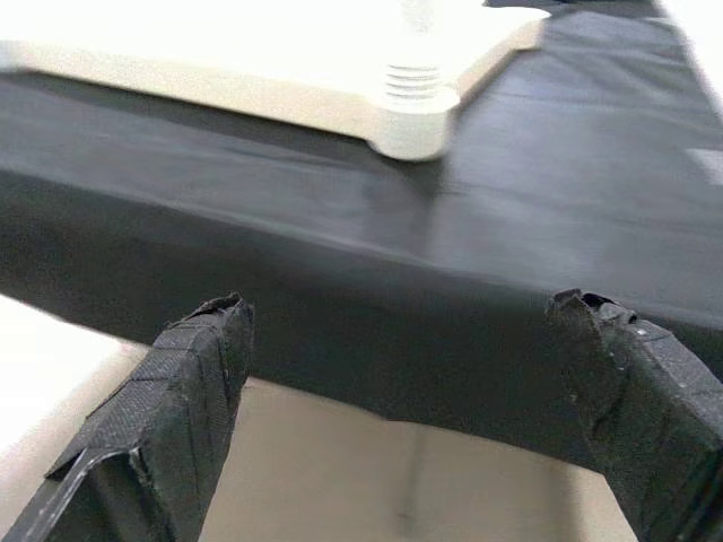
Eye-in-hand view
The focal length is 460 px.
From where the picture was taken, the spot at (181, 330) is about 83 millimetres away.
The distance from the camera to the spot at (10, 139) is 315 millimetres.
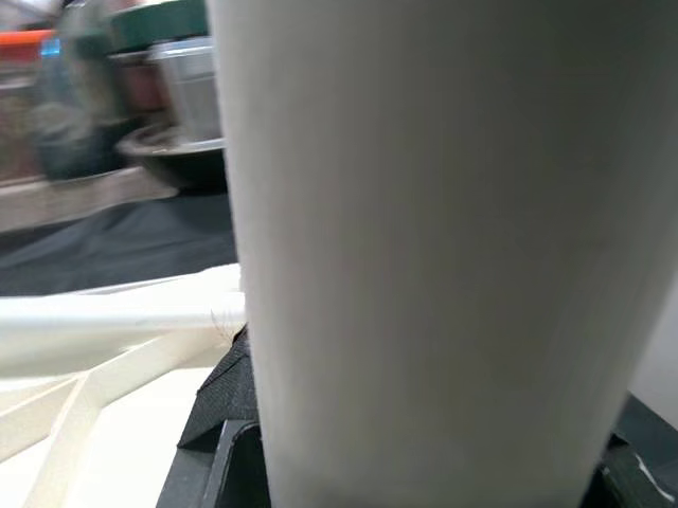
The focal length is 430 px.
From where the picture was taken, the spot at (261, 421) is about 63 millimetres away.
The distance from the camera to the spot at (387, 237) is 47 millimetres.
